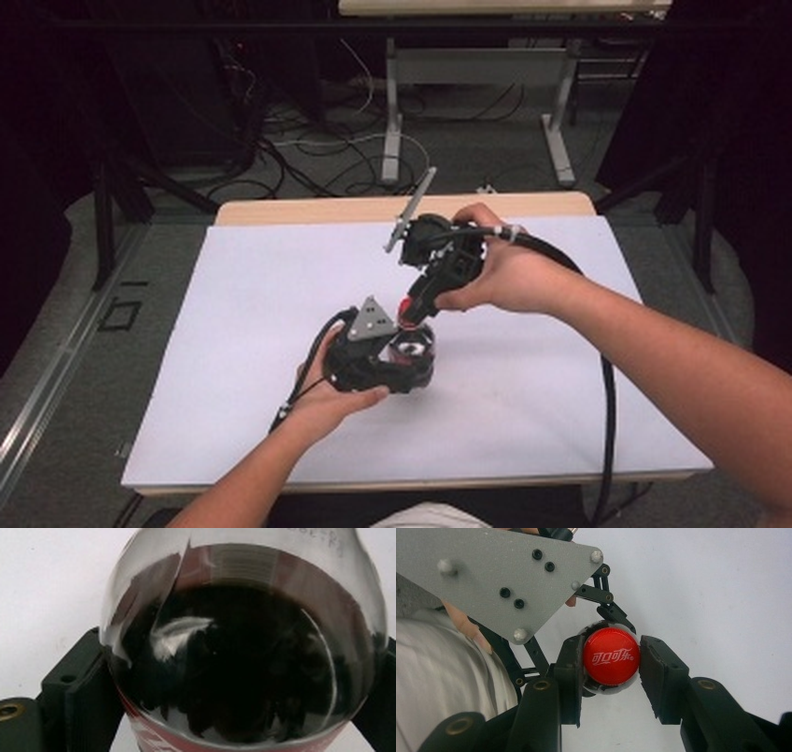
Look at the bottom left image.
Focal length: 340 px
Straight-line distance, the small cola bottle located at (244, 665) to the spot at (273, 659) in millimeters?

6 mm.

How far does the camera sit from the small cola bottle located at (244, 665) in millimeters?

63 mm.

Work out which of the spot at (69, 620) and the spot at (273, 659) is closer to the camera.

The spot at (273, 659).

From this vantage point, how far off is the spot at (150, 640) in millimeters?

67 mm.

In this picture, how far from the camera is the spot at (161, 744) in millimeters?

77 mm.

